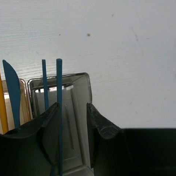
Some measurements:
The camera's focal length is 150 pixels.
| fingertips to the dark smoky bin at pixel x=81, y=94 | 11.0 cm. |
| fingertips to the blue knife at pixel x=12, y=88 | 7.7 cm. |
